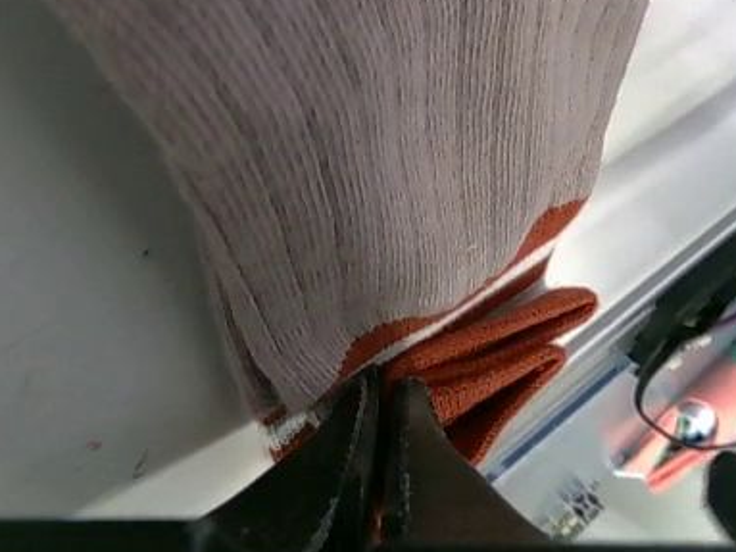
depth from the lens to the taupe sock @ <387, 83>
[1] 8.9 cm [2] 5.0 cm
1
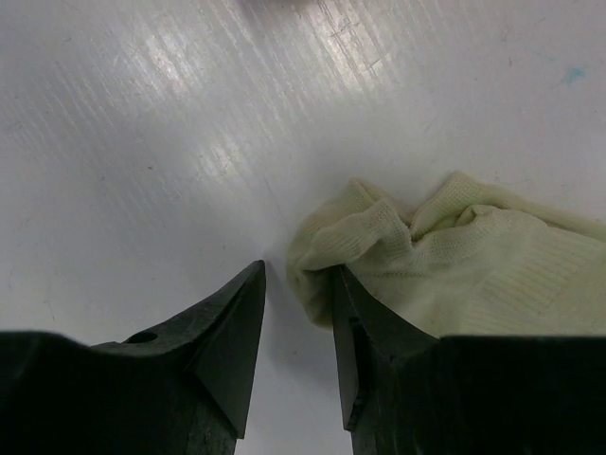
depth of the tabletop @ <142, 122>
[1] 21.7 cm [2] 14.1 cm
2
